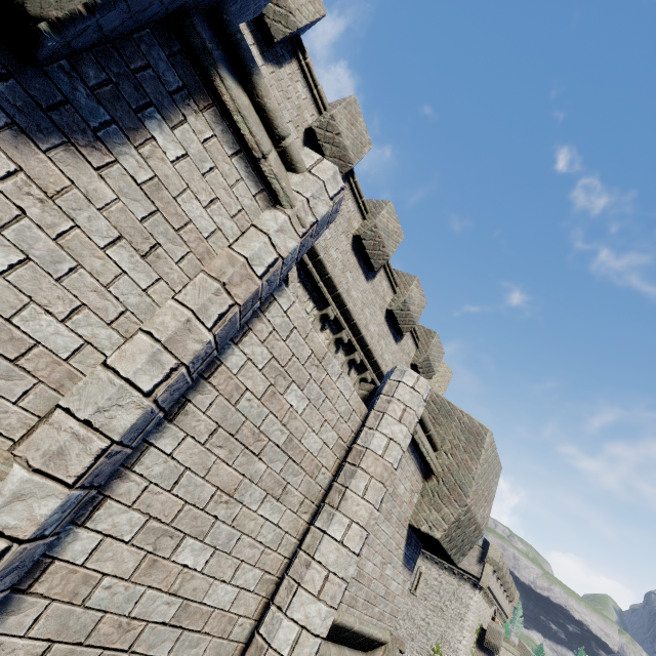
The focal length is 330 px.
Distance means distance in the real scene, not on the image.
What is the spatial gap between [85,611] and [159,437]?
1.10m

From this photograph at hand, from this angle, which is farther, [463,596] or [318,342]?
[463,596]

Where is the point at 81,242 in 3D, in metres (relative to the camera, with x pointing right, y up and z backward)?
(-1.16, 0.40, -1.55)

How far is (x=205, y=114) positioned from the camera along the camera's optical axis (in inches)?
76.3

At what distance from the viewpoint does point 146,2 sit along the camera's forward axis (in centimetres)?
139

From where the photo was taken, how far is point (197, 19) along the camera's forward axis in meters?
1.77

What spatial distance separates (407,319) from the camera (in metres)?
11.8

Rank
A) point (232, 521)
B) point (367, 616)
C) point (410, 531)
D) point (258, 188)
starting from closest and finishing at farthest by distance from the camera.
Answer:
1. point (258, 188)
2. point (232, 521)
3. point (367, 616)
4. point (410, 531)

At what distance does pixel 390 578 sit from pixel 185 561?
306 centimetres

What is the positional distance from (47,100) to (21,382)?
4.02 ft

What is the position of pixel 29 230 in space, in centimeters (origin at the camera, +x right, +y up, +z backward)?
(-128, 42, -141)

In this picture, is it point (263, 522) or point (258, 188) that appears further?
point (263, 522)

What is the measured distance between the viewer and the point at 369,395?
16.0 feet

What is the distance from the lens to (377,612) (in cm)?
420

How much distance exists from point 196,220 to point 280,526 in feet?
9.80

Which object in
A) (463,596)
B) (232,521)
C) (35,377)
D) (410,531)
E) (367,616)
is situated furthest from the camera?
(463,596)

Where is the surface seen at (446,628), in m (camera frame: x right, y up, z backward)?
(11.36, -28.88, -31.48)

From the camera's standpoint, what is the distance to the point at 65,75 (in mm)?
1453

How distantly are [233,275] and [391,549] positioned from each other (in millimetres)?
4191

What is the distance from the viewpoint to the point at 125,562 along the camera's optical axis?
2.23 meters

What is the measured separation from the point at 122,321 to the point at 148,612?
2.22 m

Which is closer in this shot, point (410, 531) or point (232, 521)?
point (232, 521)

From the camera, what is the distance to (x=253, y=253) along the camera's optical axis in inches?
84.7
